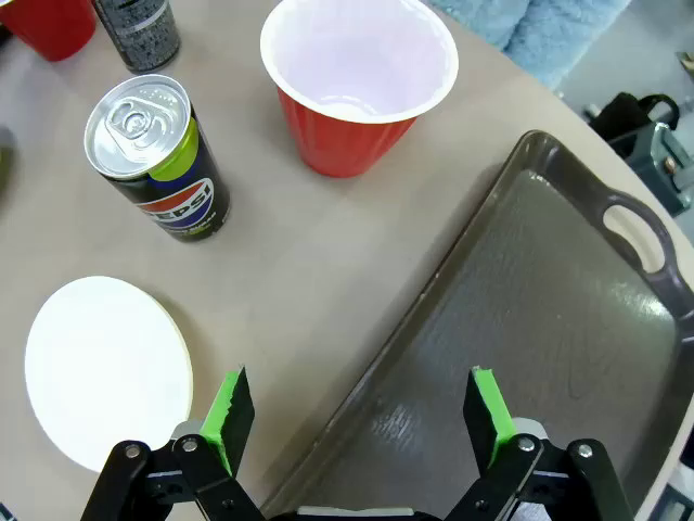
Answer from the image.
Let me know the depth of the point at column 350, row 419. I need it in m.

0.238 m

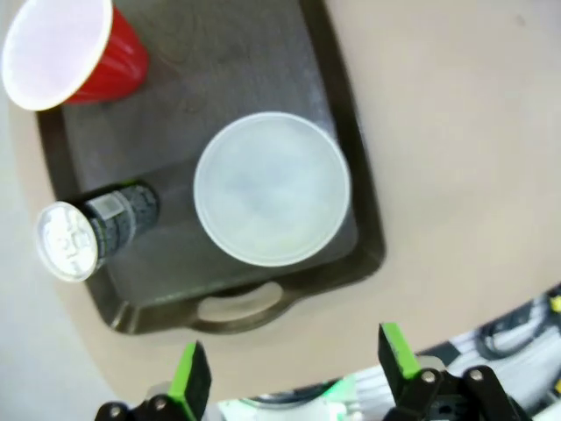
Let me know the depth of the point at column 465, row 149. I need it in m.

0.307 m

